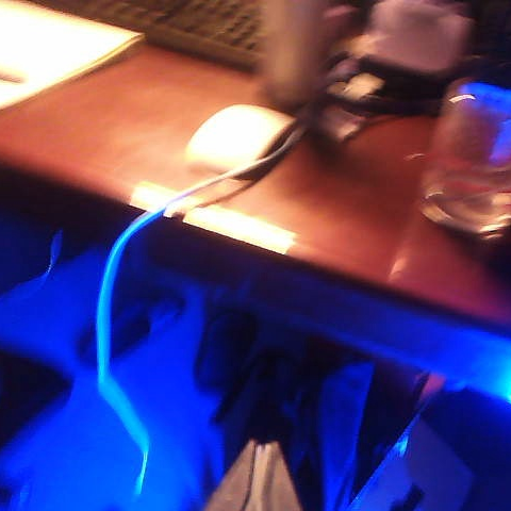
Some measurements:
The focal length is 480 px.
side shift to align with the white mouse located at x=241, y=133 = Left by 54 millimeters.
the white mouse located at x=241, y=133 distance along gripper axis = 350 millimeters.
